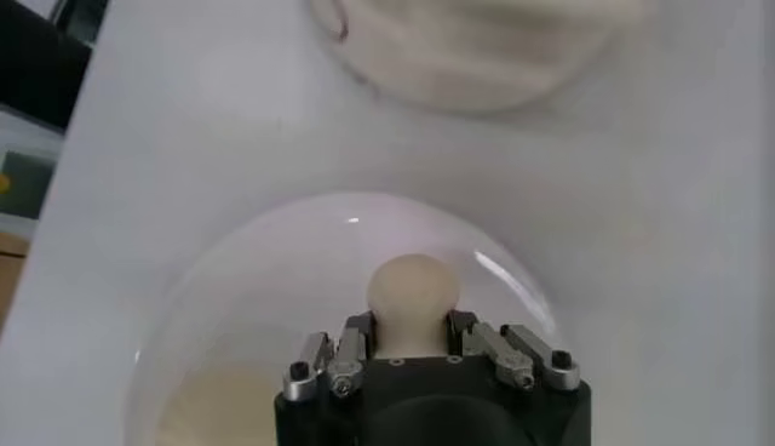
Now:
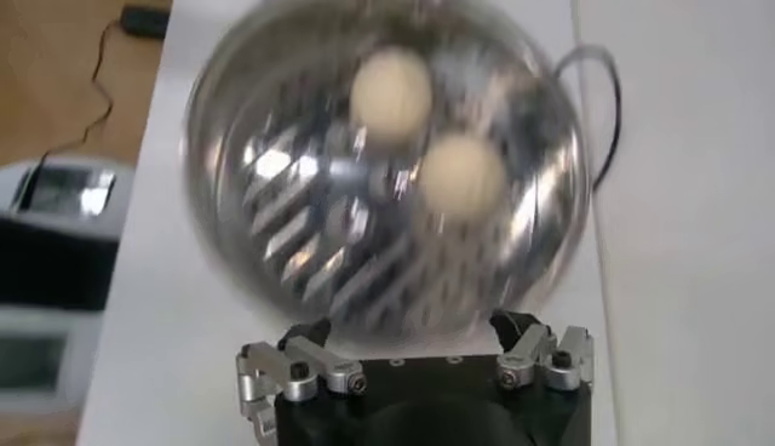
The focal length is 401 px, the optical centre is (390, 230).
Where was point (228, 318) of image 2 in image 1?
[265, 60]
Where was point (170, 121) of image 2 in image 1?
out of view
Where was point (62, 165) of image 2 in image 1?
out of view
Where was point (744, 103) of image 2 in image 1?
out of view
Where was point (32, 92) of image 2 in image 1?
out of view
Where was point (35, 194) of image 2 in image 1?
[72, 25]
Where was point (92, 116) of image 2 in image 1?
out of view
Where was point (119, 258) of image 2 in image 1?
out of view
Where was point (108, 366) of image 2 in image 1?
[108, 88]
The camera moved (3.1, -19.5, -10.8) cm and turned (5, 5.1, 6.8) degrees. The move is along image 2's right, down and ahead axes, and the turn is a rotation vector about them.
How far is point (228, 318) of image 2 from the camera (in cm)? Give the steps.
Same point in image 1: (265, 60)
Lens distortion: small
Without the rotation = (265, 60) rotated by (-5, -5.1, -6.8) degrees = (212, 113)
Shift in y = 113 - 318 = -205 px
Pixels from centre = 113 - 230 = -117 px
Depth = (focal length * move down - pixels from centre * move ahead) / shift = (401 * (-19.5) - (-117) * (-10.8)) / (-205) = (-7819.5 - 1263.6) / (-205) = -9083.1 / (-205) = 44.3 cm
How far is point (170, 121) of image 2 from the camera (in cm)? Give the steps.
Same point in image 1: out of view, so can't triangulate
Depth by eye: about 48.3 cm
